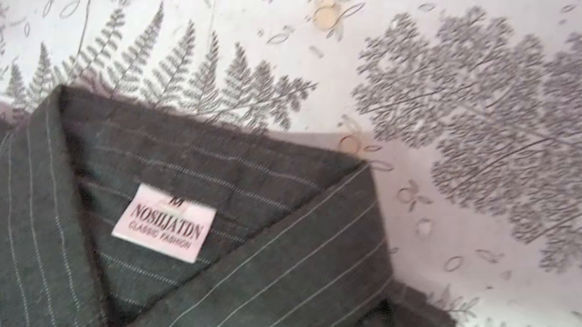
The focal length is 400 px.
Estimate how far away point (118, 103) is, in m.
0.188
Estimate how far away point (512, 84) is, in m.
0.156
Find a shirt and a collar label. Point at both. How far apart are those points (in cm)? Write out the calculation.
Shirt: at (2, 292), depth ≈ 15.9 cm
Collar label: at (167, 223), depth ≈ 15.1 cm
Offset across the image ≈ 7.4 cm
Depth offset = 15.9 - 15.1 = 0.8 cm
Total distance = √(offset across the image² + depth offset²) = √(7.4² + 0.8²) = 7.4 cm
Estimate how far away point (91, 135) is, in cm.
17.4
